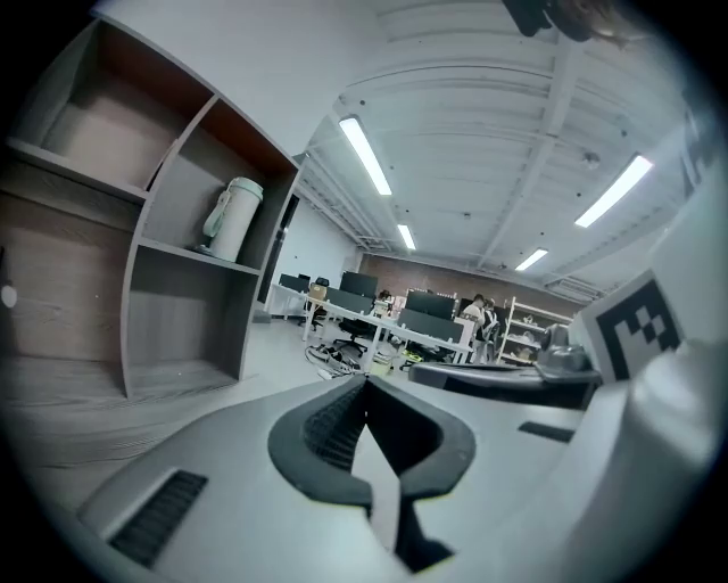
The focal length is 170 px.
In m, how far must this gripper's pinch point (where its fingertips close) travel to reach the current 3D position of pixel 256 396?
0.370

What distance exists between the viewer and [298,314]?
3943 millimetres

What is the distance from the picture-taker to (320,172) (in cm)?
240.9

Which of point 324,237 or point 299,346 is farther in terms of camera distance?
point 324,237

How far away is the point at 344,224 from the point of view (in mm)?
4218

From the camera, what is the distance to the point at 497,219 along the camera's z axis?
7.675 feet

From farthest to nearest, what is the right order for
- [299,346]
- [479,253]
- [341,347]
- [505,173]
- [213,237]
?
1. [479,253]
2. [341,347]
3. [299,346]
4. [505,173]
5. [213,237]

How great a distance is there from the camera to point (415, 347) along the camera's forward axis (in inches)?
109.04

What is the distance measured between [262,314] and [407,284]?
12.350 feet

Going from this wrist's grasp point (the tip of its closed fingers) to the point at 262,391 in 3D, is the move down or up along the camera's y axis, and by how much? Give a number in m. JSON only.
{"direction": "down", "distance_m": 0.187}

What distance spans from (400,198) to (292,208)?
7.179 feet

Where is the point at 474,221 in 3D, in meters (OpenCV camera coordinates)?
(2.048, -1.263, 2.670)

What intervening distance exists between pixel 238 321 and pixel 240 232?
8.22 inches

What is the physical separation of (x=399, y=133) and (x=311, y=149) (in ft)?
3.940

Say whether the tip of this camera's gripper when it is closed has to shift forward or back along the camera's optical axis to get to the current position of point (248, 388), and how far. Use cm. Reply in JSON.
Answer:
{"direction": "forward", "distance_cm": 21.9}

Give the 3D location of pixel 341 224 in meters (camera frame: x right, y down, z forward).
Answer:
(-0.516, -1.679, 4.184)

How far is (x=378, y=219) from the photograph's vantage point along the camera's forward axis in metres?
3.769

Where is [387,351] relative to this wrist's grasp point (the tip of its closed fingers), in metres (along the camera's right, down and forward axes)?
(0.354, 0.817, 2.266)

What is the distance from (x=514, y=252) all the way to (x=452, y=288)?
1825 mm

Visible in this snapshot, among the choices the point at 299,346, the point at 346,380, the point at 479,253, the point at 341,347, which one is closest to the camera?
the point at 346,380

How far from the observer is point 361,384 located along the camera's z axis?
95mm

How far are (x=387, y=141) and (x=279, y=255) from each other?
275.7 centimetres

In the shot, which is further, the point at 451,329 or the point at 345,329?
the point at 345,329

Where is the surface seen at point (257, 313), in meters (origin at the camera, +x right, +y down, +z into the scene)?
(-1.927, 0.422, 2.873)

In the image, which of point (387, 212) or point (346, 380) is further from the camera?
point (387, 212)

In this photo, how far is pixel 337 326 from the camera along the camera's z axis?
4.308 m

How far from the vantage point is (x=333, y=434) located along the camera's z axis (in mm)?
69
